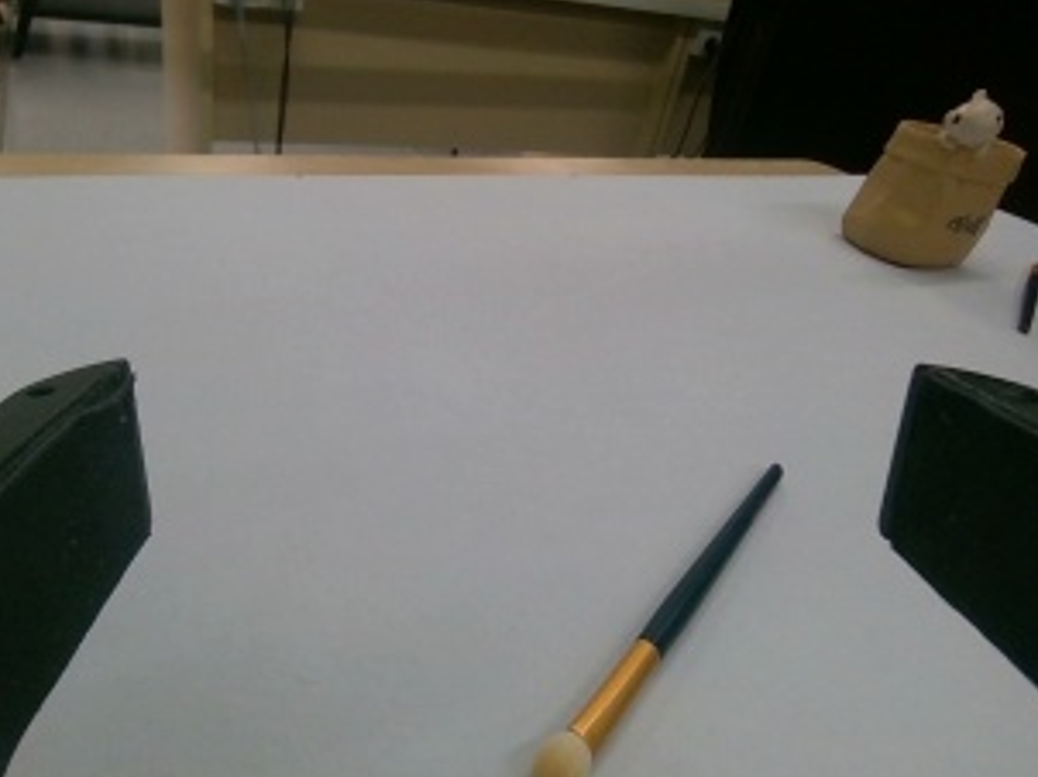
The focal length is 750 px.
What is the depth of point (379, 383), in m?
0.27
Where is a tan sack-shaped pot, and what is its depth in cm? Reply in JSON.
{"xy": [919, 214], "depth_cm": 45.3}
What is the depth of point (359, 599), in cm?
18.7
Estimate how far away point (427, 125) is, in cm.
173.1
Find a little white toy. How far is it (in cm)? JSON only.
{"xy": [974, 122], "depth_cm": 41.9}
